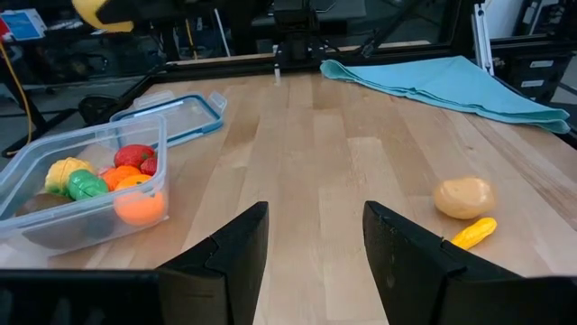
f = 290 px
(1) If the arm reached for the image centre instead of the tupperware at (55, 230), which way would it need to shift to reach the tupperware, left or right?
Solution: left
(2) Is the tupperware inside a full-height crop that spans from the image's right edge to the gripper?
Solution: no
